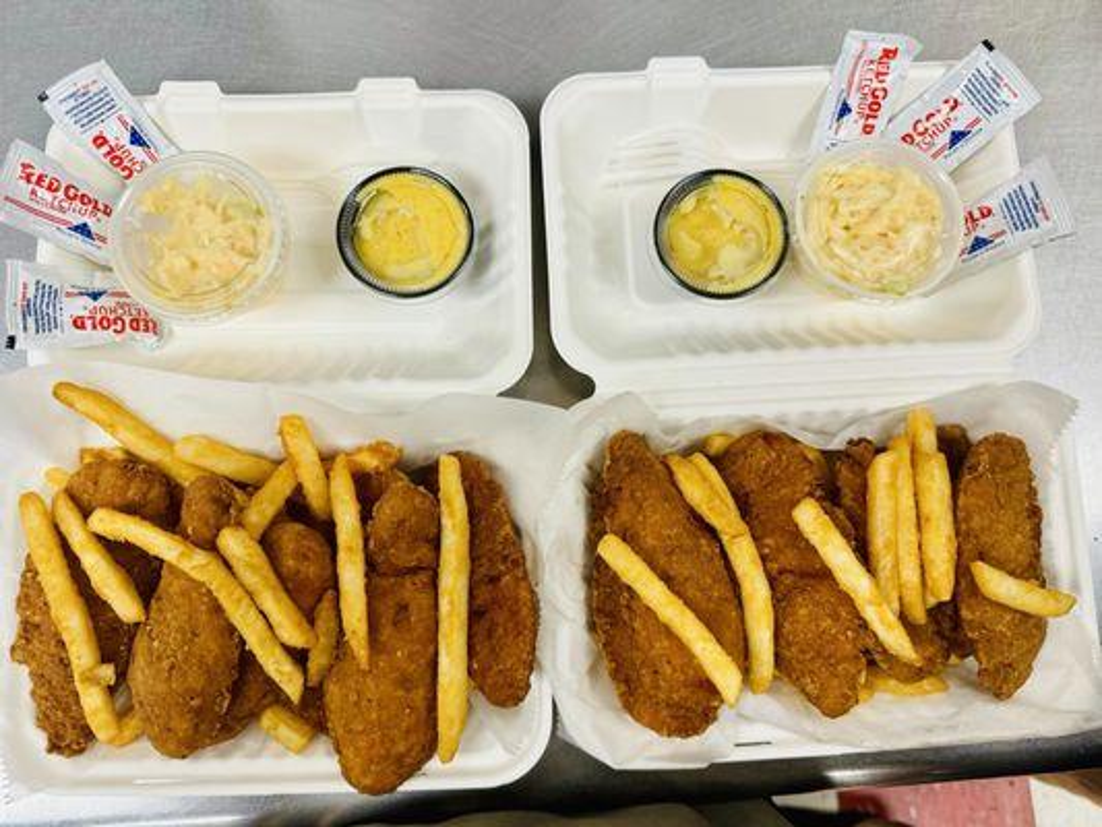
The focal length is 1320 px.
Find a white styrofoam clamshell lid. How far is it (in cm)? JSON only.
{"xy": [317, 278], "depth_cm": 60.5}
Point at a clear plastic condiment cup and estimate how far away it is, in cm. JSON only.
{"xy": [149, 224], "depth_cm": 57.0}
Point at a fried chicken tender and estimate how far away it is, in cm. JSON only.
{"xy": [398, 650], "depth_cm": 50.7}
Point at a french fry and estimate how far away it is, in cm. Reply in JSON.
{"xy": [451, 608], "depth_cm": 50.8}
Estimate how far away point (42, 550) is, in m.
0.52
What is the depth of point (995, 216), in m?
0.57
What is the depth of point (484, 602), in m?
0.53
